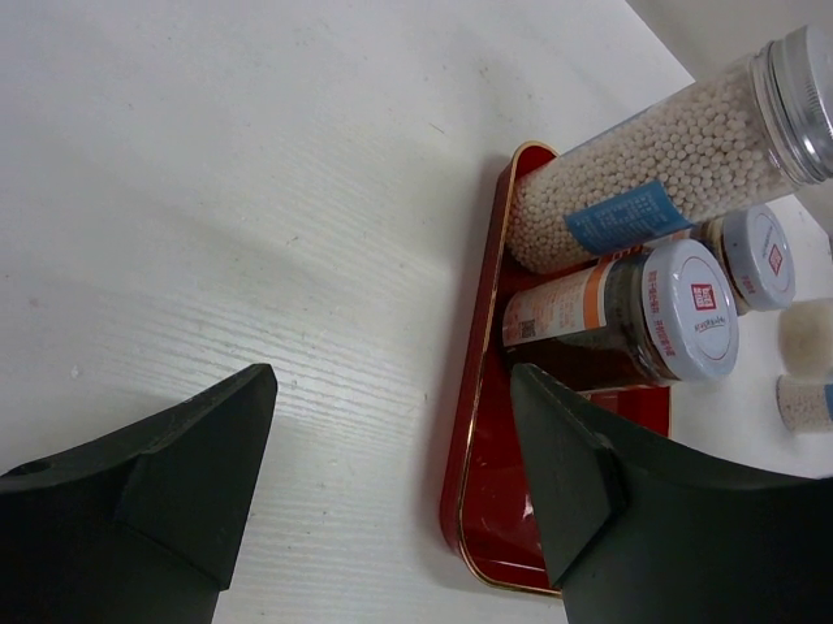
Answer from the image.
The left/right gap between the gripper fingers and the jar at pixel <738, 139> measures 13 cm right.
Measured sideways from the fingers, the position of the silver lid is 14 cm right.
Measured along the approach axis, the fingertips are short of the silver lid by 10 cm.
